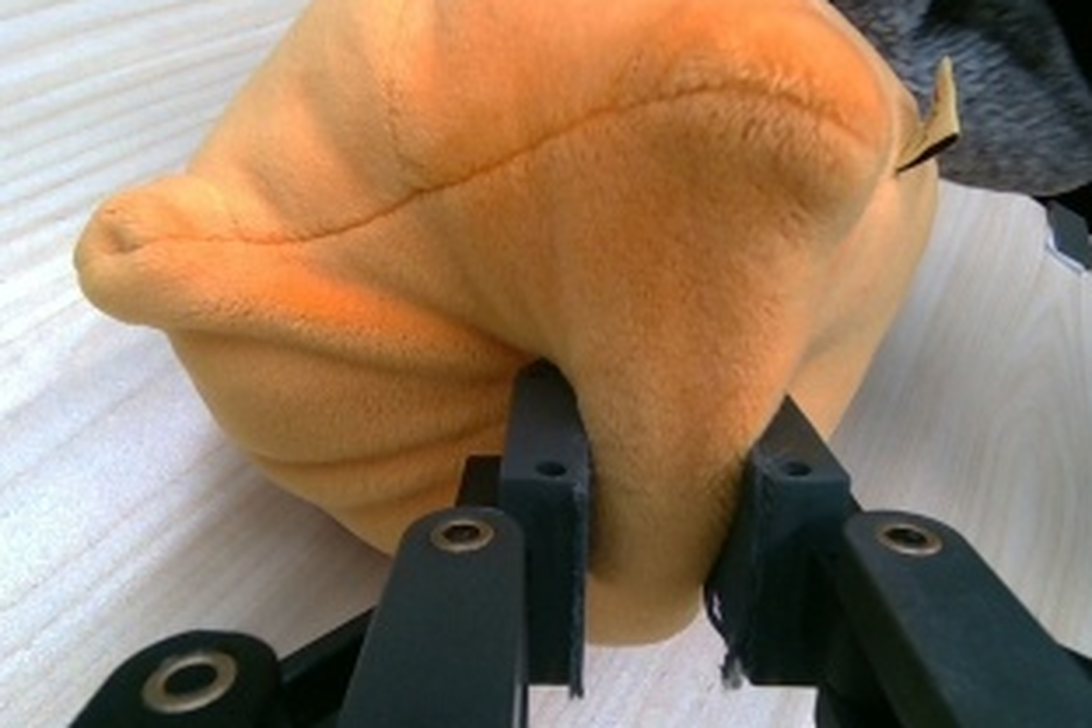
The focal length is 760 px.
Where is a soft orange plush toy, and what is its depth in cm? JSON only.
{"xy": [561, 162], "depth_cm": 7.6}
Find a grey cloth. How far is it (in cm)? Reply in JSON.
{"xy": [932, 8], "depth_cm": 14.7}
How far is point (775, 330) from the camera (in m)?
0.08
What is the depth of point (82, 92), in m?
0.20
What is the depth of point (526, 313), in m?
0.09
